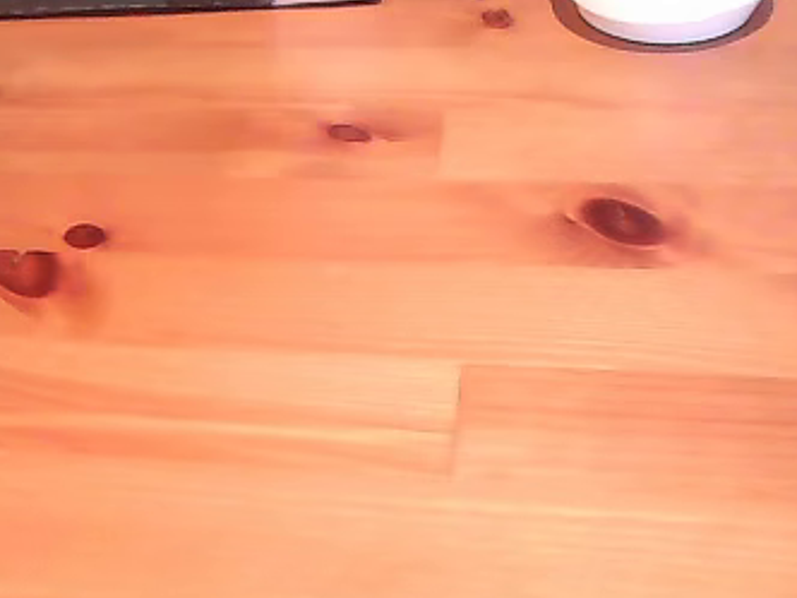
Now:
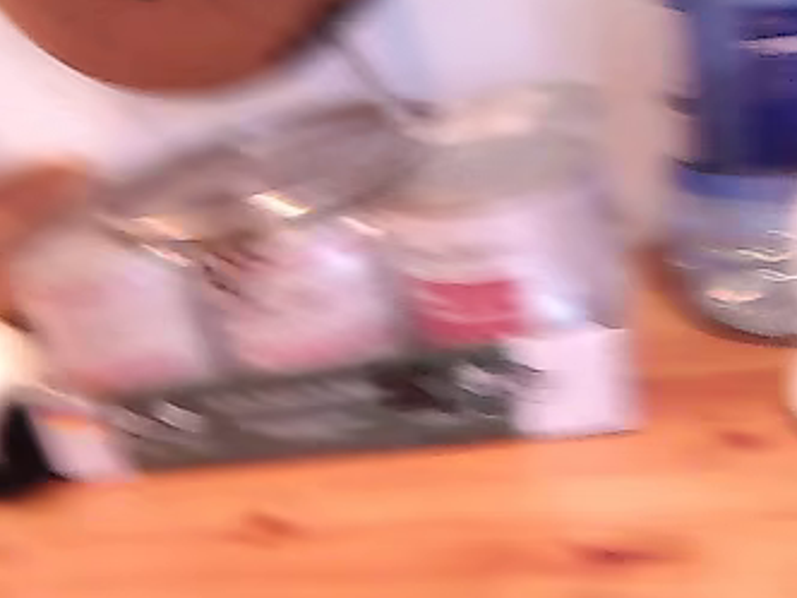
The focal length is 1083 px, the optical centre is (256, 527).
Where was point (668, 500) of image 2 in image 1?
[418, 77]
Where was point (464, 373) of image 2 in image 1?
out of view
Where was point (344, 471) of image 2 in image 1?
[64, 30]
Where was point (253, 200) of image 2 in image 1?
out of view
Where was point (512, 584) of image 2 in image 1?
[247, 159]
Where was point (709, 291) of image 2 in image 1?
out of view
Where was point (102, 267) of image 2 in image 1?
out of view
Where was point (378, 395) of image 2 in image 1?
out of view
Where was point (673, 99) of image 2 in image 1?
out of view
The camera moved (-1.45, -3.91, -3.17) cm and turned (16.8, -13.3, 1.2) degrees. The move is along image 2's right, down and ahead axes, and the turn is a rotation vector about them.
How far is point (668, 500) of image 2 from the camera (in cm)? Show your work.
In image 1: (418, 77)
Lens distortion: small
Without the rotation = (418, 77) rotated by (-16.8, 13.3, -1.2) degrees = (661, 397)
Shift in y = 397 - 500 = -103 px
Pixels from centre = 397 - 527 = -130 px
Depth = (focal length * move down - pixels from centre * move ahead) / shift = (1083 * (-3.91) - (-130) * (-3.17)) / (-103) = (-4234.53 - 412.1) / (-103) = -4646.63 / (-103) = 45.1 cm
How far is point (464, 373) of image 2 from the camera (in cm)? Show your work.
In image 1: out of view, so can't triangulate
Depth by eye ≈ 51.8 cm
